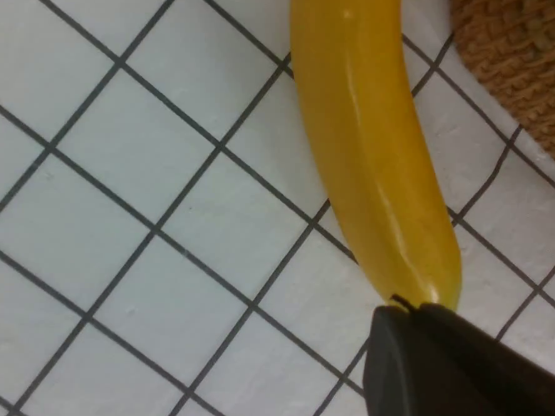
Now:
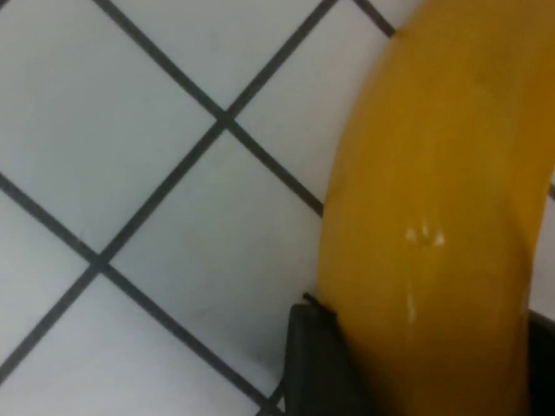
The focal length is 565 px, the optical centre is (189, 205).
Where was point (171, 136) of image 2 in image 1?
[157, 4]
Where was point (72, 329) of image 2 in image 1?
[106, 116]
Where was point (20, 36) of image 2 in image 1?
out of view
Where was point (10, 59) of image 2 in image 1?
out of view
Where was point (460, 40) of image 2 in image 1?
out of view
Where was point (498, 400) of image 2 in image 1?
on the gripper
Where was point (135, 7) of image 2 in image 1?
out of view
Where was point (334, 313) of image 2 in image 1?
on the gripper
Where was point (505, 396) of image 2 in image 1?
on the gripper
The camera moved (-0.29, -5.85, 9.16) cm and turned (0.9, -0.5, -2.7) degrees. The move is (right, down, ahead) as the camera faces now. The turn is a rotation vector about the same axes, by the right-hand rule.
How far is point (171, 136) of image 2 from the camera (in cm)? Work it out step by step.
Match in image 1: (157, 4)
Lens distortion: small
With the camera's turn undone = (157, 4) rotated by (-0.9, 0.5, 2.7) degrees = (171, 13)
Disparity in y = 13 - 136 = -123 px
Pixels from centre = 13 - 205 = -192 px
Depth = (focal length · move down - pixels from centre · move ahead) / disparity = (565 · (-5.85) - (-192) · 9.16) / (-123) = (-3305.25 - (-1758.72)) / (-123) = -1546.53 / (-123) = 12.6 cm
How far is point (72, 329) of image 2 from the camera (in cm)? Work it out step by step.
Match in image 1: (106, 116)
Lens distortion: small
With the camera's turn undone = (106, 116) rotated by (-0.9, 0.5, 2.7) degrees = (115, 121)
Disparity in y = 121 - 329 = -208 px
Pixels from centre = 121 - 205 = -84 px
Depth = (focal length · move down - pixels from centre · move ahead) / disparity = (565 · (-5.85) - (-84) · 9.16) / (-208) = (-3305.25 - (-769.44)) / (-208) = -2535.81 / (-208) = 12.2 cm
